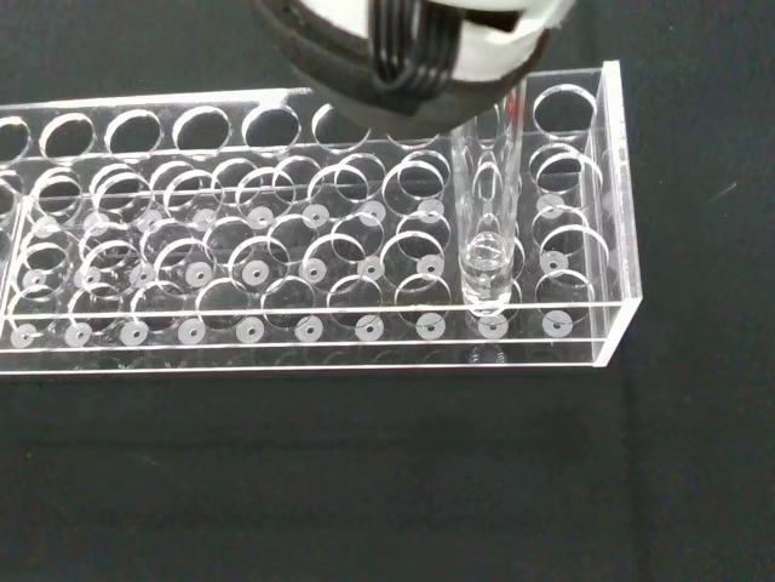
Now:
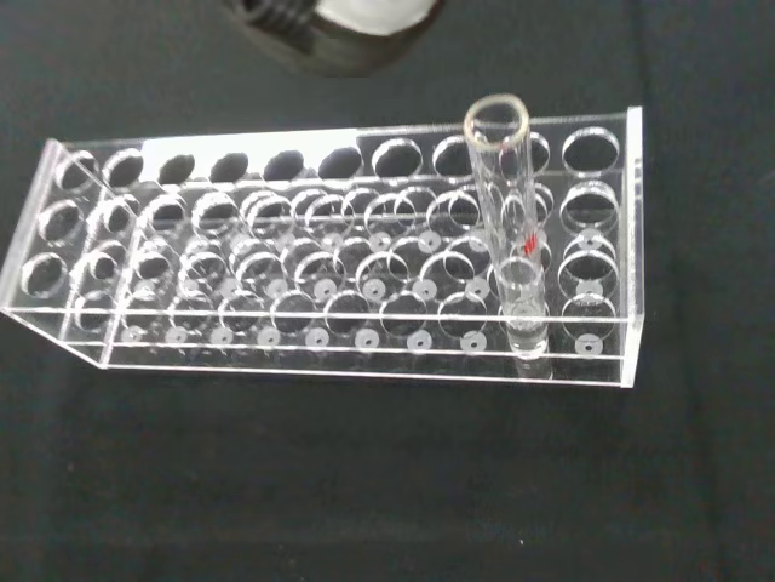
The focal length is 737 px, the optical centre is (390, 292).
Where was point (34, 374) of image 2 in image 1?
out of view
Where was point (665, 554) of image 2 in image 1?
out of view
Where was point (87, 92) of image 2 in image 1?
out of view
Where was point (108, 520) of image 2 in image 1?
out of view
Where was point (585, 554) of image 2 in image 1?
out of view
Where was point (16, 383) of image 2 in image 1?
out of view
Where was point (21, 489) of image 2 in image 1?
out of view
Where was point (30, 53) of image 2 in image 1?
out of view
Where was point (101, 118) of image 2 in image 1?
out of view
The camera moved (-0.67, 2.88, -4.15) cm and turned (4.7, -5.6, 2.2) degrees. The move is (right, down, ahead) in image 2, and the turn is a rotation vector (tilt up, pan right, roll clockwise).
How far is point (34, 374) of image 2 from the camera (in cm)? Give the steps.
Same point in image 1: out of view, so can't triangulate
Depth ≈ 36.9 cm
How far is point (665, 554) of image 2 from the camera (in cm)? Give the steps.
Same point in image 1: out of view, so can't triangulate
Depth ≈ 27.2 cm
